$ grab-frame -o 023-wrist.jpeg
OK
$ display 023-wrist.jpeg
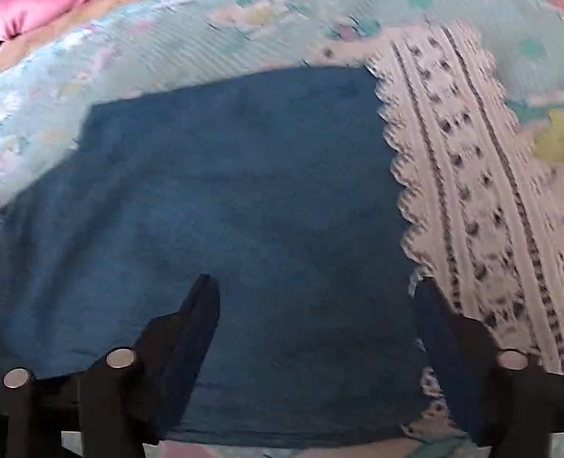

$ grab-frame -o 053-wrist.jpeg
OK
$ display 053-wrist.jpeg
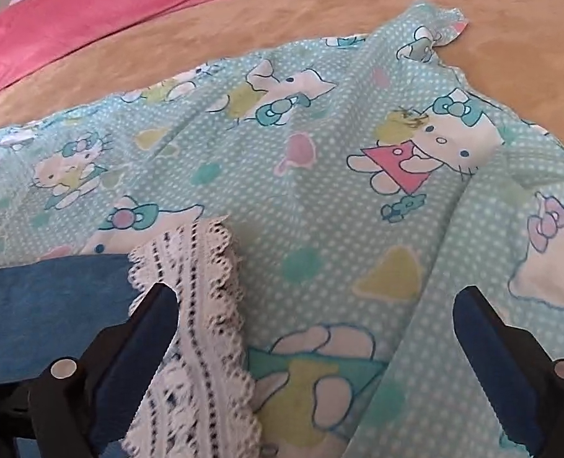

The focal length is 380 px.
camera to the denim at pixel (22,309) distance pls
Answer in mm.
About 213 mm
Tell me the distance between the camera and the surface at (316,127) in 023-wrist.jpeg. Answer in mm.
About 210 mm
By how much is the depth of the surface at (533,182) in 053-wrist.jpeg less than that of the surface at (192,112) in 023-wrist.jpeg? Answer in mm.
60 mm
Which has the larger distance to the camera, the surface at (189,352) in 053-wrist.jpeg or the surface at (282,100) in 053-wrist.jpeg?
The surface at (282,100) in 053-wrist.jpeg
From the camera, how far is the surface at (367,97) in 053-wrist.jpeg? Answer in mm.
About 272 mm
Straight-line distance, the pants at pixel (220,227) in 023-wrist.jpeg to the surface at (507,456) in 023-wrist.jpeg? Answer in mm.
About 171 mm
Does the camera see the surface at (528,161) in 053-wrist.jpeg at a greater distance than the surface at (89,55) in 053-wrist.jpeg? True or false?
False
